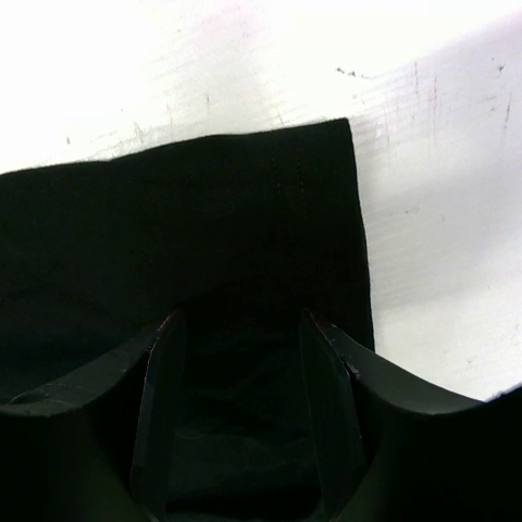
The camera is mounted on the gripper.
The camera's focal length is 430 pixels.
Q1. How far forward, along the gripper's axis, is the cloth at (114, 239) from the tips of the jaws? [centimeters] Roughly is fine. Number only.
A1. 2

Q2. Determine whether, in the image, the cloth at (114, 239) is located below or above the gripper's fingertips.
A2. above

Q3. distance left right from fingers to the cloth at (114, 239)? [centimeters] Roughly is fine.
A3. left 4

